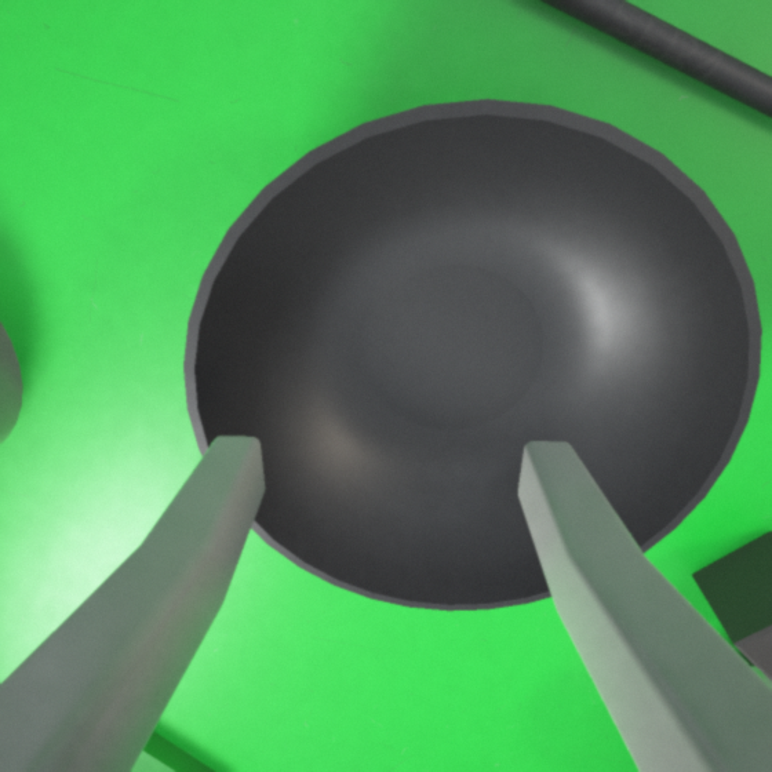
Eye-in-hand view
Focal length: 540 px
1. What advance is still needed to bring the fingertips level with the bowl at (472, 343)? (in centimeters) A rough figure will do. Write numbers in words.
Ten centimetres.
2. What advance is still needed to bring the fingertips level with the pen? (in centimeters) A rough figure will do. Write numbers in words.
Nine centimetres.
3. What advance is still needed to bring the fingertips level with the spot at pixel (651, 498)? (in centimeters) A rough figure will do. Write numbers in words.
Six centimetres.
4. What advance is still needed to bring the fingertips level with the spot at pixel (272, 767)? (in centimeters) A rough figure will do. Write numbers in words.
Eleven centimetres.
